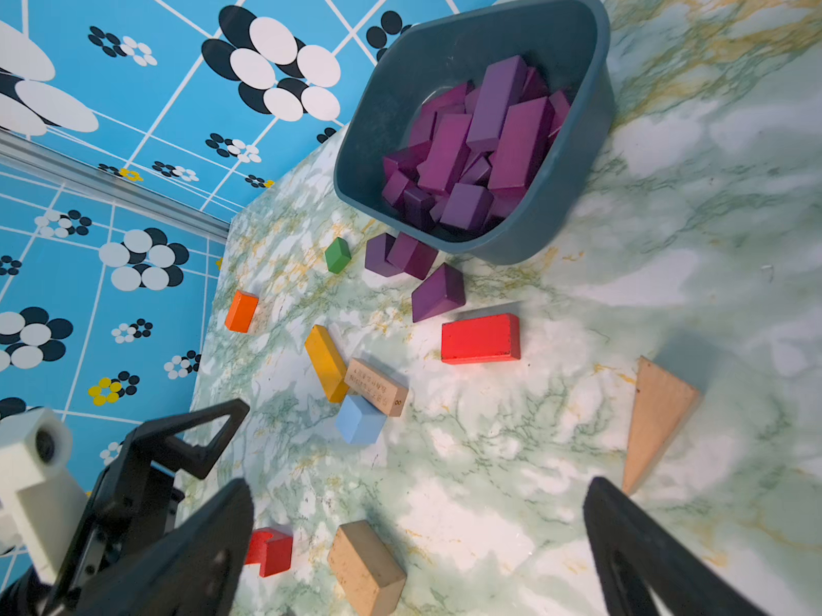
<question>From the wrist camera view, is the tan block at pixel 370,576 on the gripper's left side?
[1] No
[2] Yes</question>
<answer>2</answer>
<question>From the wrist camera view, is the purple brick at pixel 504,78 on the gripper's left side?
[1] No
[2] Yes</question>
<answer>1</answer>
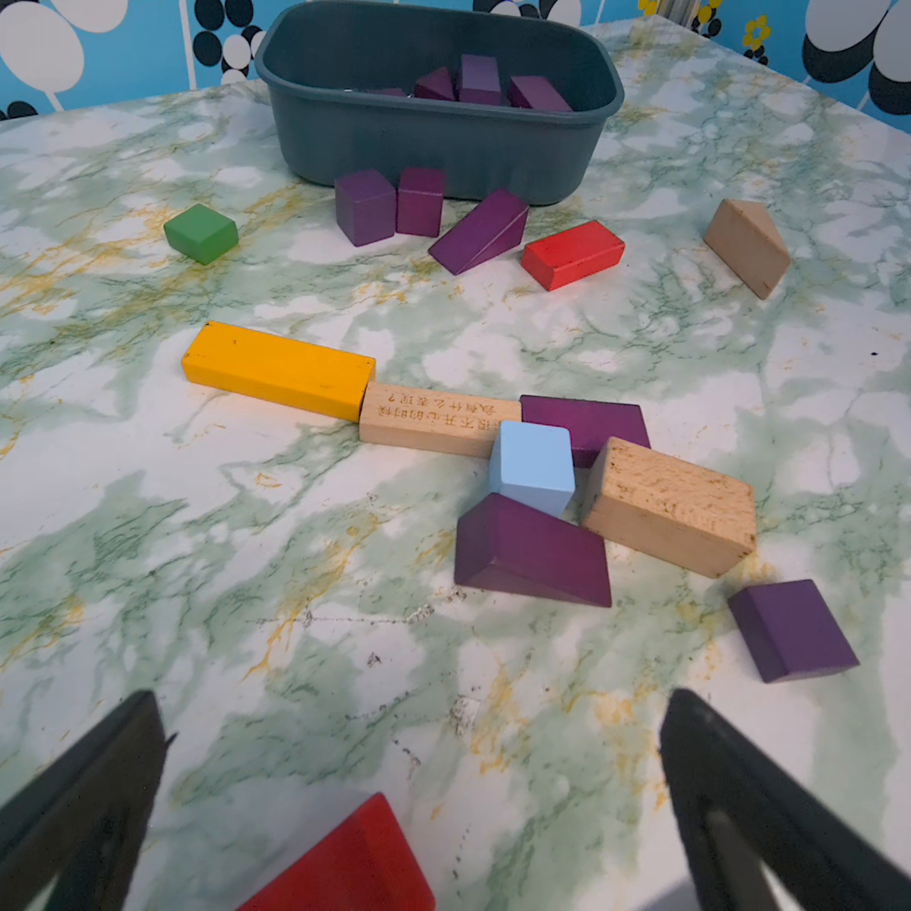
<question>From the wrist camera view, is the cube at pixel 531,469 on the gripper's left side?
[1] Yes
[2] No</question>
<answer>2</answer>
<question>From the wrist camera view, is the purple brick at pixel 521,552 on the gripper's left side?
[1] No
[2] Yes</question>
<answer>1</answer>
